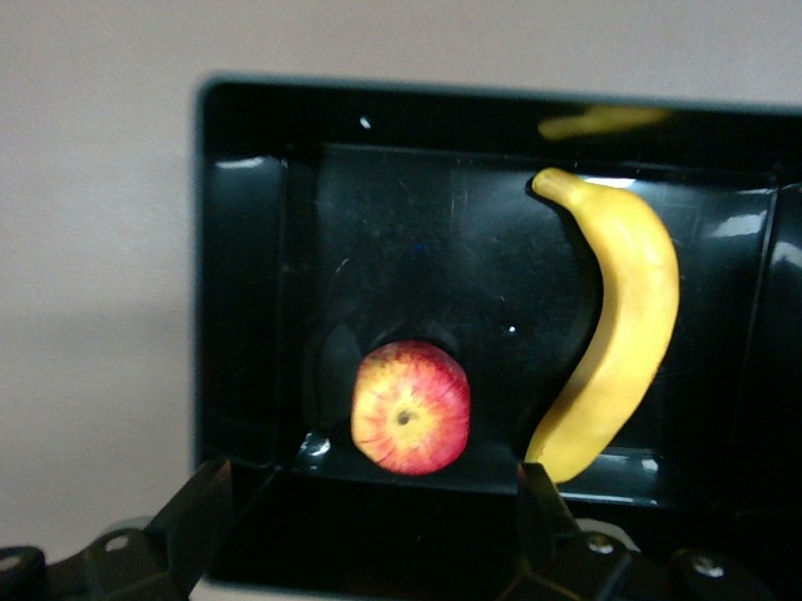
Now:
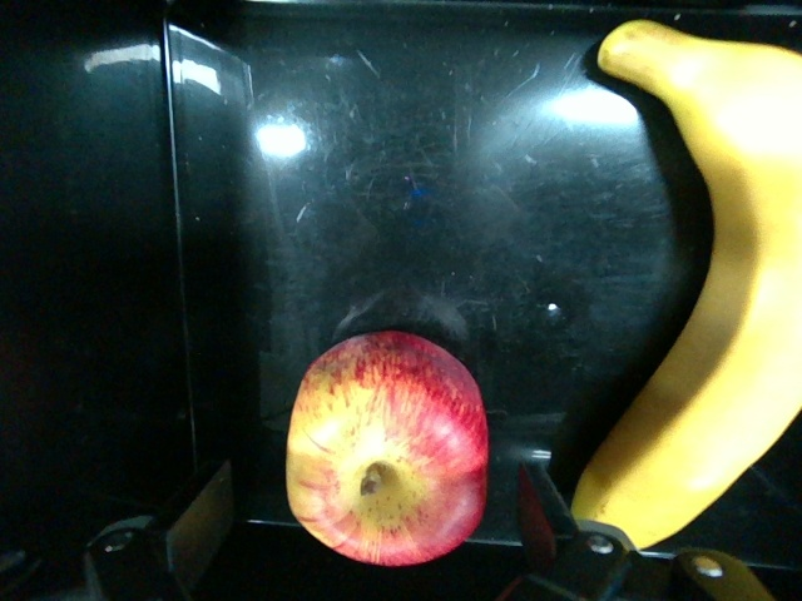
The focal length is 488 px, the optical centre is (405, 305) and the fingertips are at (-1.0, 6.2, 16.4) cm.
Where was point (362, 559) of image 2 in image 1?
[395, 468]
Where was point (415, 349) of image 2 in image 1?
[427, 348]
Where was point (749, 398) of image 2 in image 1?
[620, 378]
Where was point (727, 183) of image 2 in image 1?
[603, 256]
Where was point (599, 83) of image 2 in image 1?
[533, 199]
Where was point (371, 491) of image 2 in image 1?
[404, 424]
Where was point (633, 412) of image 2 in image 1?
[560, 396]
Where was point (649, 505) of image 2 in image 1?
[568, 446]
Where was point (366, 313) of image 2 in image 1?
[394, 331]
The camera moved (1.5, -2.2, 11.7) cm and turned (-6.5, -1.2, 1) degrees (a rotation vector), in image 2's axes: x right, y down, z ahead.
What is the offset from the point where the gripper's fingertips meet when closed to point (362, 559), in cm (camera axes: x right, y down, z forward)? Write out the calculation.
In image 1: (395, 468)
Lens distortion: small
Without the rotation = (395, 468) rotated by (6.5, 1.2, -1) degrees = (408, 408)
Parallax in y = 408 − 559 = -151 px
Pixels from centre = 408 − 305 = 103 px
Depth = (focal length × move down − pixels from centre × move ahead) ÷ parallax = (488 × (-2.2) − 103 × 11.7) ÷ (-151) = (-1073.6 − 1205.1) ÷ (-151) = -2278.7 ÷ (-151) = 15.1 cm
Right of the camera = (x − centre x) × depth ÷ focal length = (362 − 405) × 15.1 ÷ 488 = -1.3 cm
Down from the camera = (y − centre y) × depth ÷ focal length = (559 − 305) × 15.1 ÷ 488 = 7.9 cm
Offset = (right, down, depth) − fingertips = (-1.3, 7.9, 15.1) − (-1.0, 6.2, 16.4) = (-0.3, 1.7, -1.3) cm
Is that point where the fingertips would close? maybe
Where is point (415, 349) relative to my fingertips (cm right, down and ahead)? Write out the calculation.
In image 1: (427, 348)
Lens distortion: small
Without the rotation = (427, 348) rotated by (6.5, 1.2, -1) degrees = (437, 292)
Parallax in y = 292 − 349 = -57 px
Pixels from centre = 292 − 305 = -13 px
Depth = (focal length × move down − pixels from centre × move ahead) ÷ parallax = (488 × (-2.2) − (-13) × 11.7) ÷ (-57) = (-1073.6 − (-152.1)) ÷ (-57) = -921.5 ÷ (-57) = 16.2 cm
Right of the camera = (x − centre x) × depth ÷ focal length = (415 − 405) × 16.2 ÷ 488 = 0.3 cm
Down from the camera = (y − centre y) × depth ÷ focal length = (349 − 305) × 16.2 ÷ 488 = 1.5 cm
Offset = (right, down, depth) − fingertips = (0.3, 1.5, 16.2) − (-1.0, 6.2, 16.4) = (1.3, -4.7, -0.2) cm
Is that point where the fingertips would close? no
